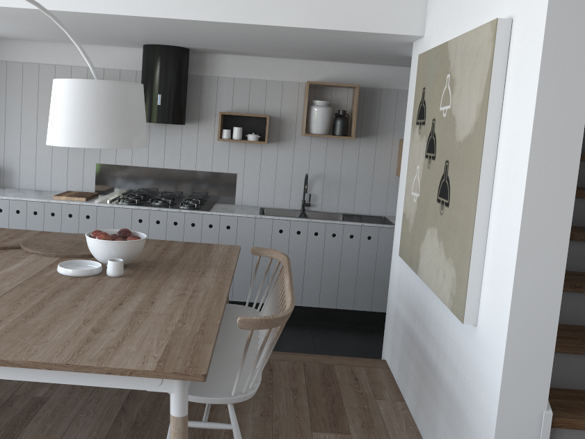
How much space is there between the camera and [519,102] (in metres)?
2.26

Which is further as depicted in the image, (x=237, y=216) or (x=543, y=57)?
(x=237, y=216)

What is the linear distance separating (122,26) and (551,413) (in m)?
3.52

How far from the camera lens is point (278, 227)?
5314mm

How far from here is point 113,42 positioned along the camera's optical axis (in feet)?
17.2

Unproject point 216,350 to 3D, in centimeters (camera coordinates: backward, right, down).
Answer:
(-295, -36, 62)

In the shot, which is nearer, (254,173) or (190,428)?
(190,428)

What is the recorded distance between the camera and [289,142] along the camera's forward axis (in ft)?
18.9

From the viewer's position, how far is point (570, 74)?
212cm

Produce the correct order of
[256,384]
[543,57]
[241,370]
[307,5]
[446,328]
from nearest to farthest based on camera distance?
[543,57] < [241,370] < [256,384] < [446,328] < [307,5]

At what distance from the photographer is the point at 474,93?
2.59 m

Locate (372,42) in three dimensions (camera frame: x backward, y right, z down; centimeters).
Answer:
(-421, 55, -122)

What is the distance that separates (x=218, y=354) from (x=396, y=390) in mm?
1387

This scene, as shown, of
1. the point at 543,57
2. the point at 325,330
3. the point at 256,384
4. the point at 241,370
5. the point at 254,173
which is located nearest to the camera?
the point at 543,57

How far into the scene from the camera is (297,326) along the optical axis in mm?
5247

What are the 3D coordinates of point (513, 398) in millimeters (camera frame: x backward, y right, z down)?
(-2296, 796, 646)

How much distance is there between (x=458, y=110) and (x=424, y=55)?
0.83 metres

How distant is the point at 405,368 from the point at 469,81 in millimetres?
1824

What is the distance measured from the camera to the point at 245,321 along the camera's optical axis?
2.36 meters

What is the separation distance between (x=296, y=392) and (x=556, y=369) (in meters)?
1.54

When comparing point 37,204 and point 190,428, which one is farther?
point 37,204

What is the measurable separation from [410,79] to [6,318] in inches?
115

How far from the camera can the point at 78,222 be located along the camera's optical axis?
5.26 m
